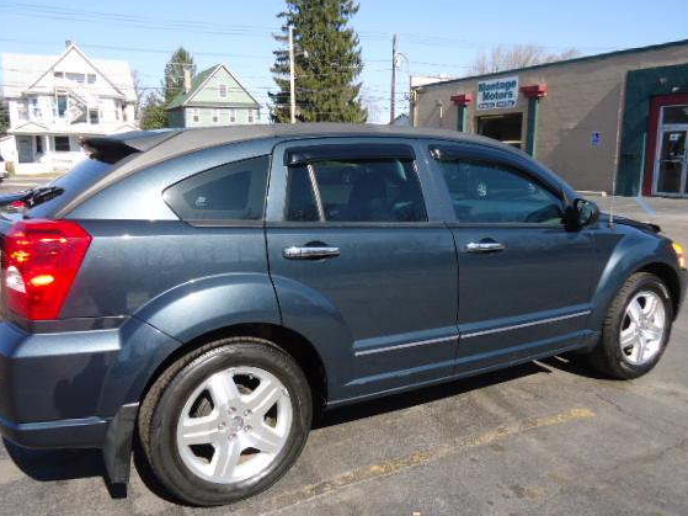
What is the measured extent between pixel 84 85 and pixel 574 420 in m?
56.1

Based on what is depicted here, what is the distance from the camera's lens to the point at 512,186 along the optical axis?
370cm

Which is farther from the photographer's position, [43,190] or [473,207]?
[473,207]

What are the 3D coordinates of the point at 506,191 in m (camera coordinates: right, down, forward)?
(1.00, -0.41, 3.67)

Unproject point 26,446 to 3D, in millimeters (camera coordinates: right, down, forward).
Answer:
(-1323, 785, 2444)

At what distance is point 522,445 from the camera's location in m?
3.29

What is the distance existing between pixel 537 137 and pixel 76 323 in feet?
80.8

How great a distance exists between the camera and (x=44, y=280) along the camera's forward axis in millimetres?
2348

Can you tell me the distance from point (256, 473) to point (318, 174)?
1482mm

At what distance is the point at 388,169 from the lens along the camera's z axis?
3217 mm

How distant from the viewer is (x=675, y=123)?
65.4 ft

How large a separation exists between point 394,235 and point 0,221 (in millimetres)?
1914

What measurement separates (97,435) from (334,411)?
1.63 meters

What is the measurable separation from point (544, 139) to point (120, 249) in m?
24.3

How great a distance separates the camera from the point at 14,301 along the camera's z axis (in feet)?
7.97

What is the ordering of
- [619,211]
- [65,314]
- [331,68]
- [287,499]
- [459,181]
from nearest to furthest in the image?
[65,314] → [287,499] → [459,181] → [619,211] → [331,68]

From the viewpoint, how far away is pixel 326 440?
3.36 meters

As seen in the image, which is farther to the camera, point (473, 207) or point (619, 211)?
point (619, 211)

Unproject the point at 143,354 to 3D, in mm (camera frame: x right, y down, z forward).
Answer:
(-825, 395, 2421)

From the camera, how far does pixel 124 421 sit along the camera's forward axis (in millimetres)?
2468

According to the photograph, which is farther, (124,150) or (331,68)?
(331,68)

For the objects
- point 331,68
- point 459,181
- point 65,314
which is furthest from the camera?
point 331,68

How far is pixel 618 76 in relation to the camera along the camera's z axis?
2133 centimetres
